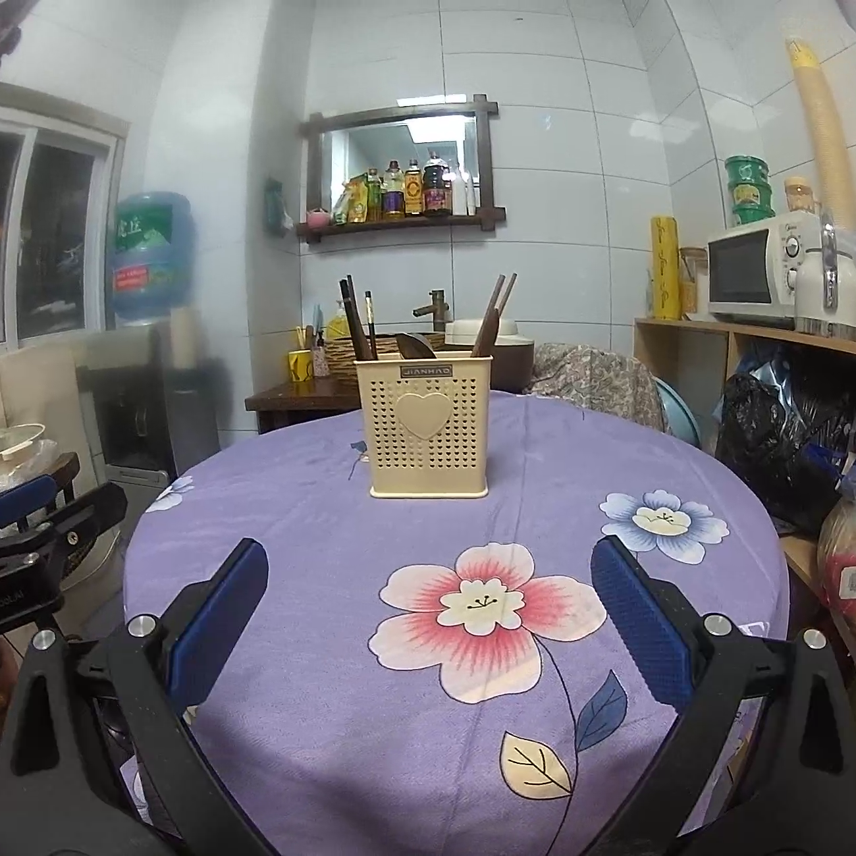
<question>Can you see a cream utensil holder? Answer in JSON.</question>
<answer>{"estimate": true}</answer>
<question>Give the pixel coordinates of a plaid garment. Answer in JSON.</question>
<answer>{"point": null}</answer>
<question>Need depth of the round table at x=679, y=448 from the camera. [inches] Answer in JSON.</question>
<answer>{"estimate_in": 21.0}</answer>
